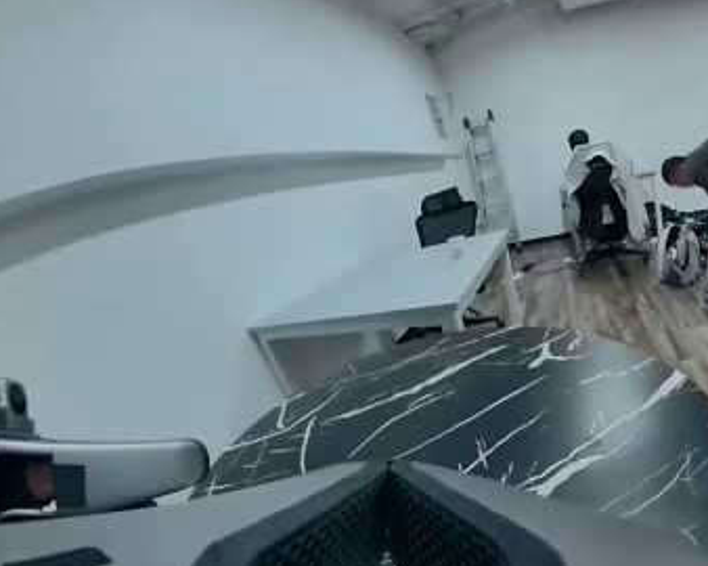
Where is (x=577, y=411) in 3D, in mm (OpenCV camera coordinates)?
(297, 172, 342)

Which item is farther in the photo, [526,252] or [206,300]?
[526,252]

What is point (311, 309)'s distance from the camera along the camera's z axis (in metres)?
1.329

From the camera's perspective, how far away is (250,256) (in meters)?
1.495

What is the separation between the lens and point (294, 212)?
174.8 cm

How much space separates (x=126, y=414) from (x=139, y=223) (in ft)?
2.291

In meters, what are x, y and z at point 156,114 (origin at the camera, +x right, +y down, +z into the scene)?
(-0.791, -0.667, 1.094)

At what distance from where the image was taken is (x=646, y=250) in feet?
7.151

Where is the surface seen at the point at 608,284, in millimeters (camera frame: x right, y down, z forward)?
(2050, -17, 2087)

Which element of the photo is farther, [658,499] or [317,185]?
[317,185]

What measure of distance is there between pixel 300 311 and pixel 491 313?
1607 millimetres

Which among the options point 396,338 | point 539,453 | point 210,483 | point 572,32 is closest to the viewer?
point 539,453

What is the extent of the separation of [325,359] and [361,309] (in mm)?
759

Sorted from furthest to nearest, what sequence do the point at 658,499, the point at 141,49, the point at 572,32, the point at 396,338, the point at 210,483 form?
the point at 572,32
the point at 396,338
the point at 141,49
the point at 210,483
the point at 658,499

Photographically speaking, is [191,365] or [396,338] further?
[396,338]

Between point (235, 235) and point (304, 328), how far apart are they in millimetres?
586

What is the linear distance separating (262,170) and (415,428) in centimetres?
153.5

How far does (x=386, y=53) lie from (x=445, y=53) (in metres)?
1.647

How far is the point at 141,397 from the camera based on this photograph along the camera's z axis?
1017mm

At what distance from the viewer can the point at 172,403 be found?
1.104 meters

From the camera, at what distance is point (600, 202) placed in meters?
2.086

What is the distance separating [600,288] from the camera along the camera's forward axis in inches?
81.82

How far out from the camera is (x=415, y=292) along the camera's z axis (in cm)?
102.7
